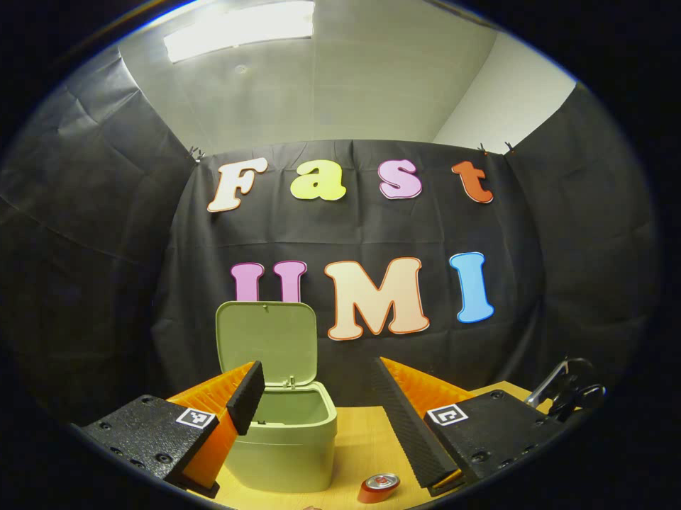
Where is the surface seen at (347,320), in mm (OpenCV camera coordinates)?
(27, 239, 700)

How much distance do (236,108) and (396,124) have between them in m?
1.676

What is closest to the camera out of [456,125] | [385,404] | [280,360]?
[385,404]

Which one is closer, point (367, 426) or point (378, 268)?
point (367, 426)

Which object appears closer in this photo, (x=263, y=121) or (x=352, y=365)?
(x=352, y=365)

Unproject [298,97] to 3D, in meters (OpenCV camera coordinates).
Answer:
(-0.343, -1.671, 1.595)

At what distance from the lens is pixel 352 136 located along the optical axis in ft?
7.351

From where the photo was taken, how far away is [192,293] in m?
0.738

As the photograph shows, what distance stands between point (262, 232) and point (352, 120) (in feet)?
6.513

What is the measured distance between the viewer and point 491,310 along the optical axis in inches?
26.08

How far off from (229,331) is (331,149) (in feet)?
3.113

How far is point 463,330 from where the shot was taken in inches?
26.33

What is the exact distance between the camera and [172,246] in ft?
2.482

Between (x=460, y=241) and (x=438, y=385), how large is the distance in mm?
801

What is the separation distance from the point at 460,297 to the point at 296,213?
0.690 meters

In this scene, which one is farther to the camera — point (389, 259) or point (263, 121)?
point (263, 121)

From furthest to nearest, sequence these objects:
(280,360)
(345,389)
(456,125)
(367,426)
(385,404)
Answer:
(456,125) > (345,389) > (367,426) > (280,360) > (385,404)

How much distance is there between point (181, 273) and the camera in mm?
748

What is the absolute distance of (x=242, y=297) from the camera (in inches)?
28.67

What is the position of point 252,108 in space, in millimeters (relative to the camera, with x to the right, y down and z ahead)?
(-788, -1613, 1612)

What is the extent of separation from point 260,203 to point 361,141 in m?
0.597

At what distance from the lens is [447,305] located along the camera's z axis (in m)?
0.704

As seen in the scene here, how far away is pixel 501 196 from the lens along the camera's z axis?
0.781 metres
